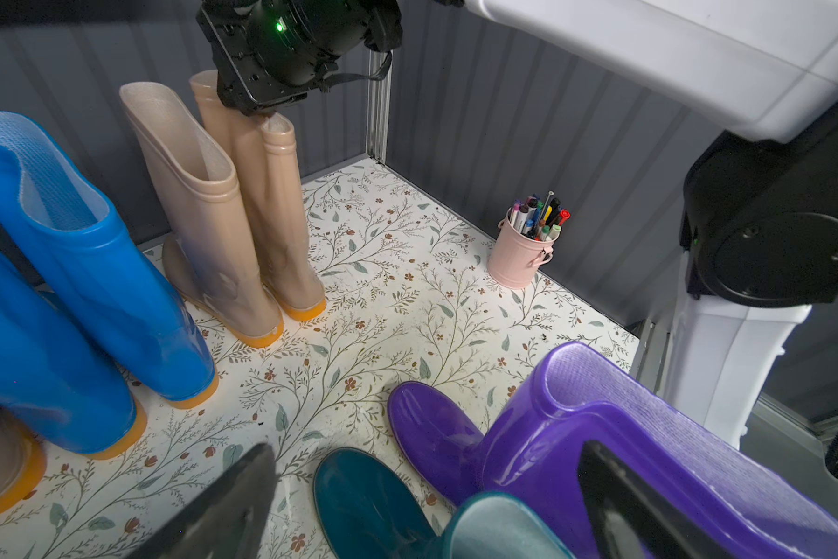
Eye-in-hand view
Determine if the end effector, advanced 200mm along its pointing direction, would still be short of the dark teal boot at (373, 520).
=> No
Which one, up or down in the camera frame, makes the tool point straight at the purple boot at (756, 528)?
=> Down
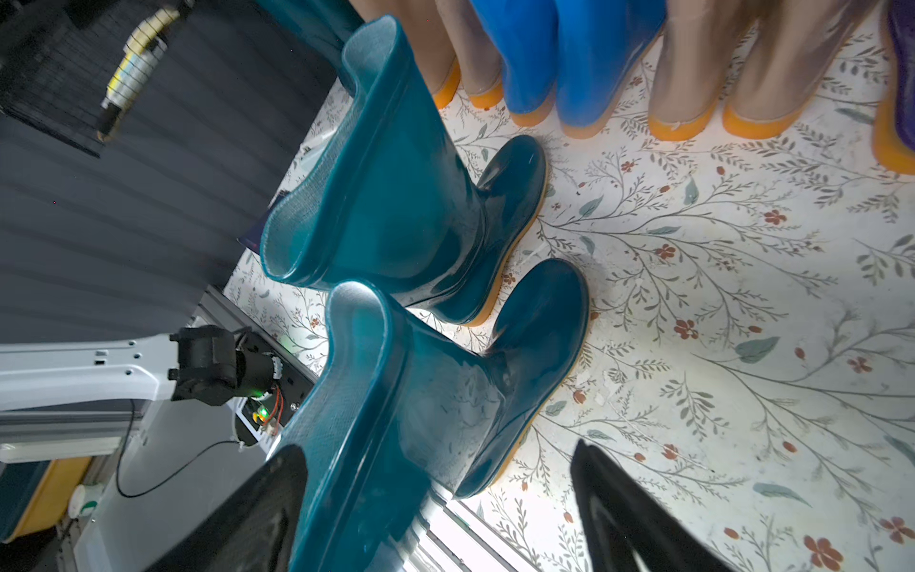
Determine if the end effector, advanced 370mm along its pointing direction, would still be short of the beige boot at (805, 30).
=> No
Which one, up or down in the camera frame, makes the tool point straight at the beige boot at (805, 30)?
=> Up
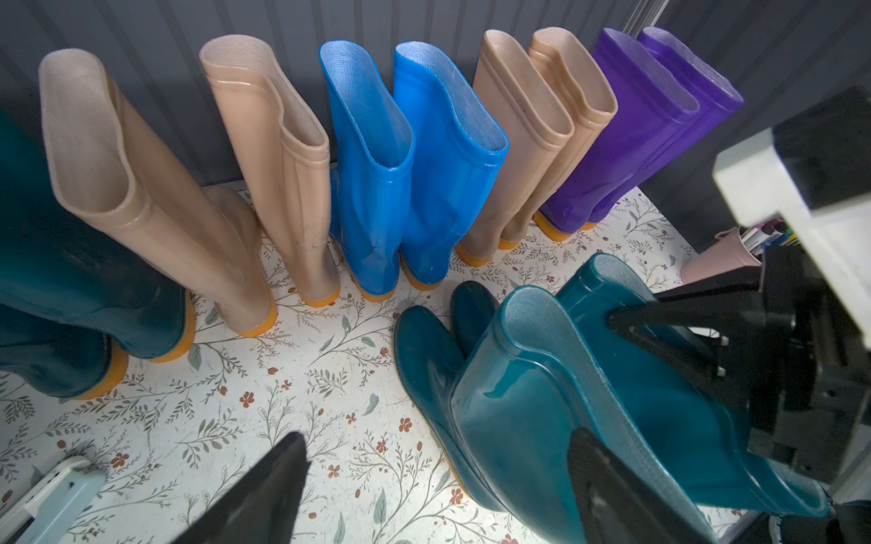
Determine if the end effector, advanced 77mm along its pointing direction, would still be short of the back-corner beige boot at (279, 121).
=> Yes
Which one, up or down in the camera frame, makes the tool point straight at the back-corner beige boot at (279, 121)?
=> Up
